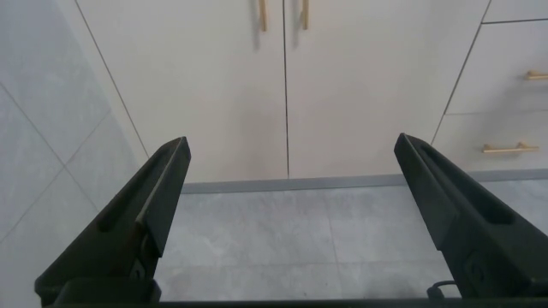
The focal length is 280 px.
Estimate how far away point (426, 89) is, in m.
0.622
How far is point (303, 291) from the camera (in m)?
0.718
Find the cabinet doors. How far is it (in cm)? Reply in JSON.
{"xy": [214, 86], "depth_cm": 61.6}
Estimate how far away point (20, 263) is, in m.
0.428
